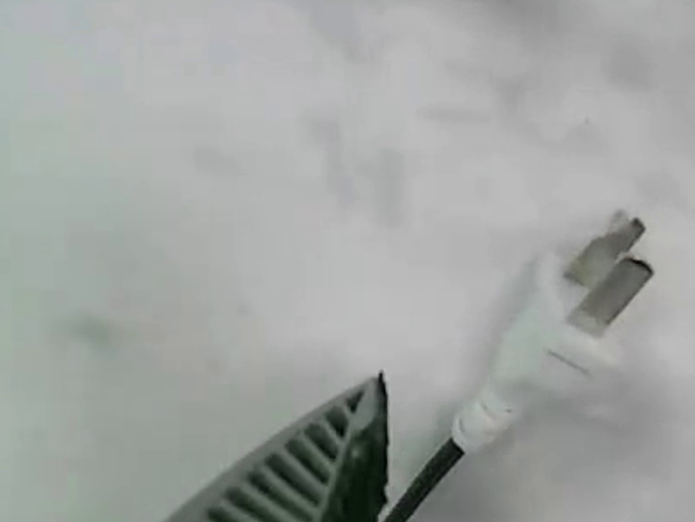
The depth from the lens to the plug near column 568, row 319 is 15 cm.
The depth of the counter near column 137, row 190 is 17 cm.
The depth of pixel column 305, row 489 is 10 cm.
